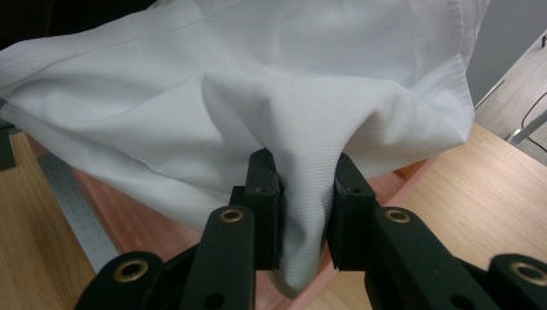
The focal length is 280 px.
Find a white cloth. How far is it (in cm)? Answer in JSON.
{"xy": [204, 80], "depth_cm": 10.8}
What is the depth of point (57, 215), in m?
0.213
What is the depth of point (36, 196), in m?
0.218
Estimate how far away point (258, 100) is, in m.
0.092
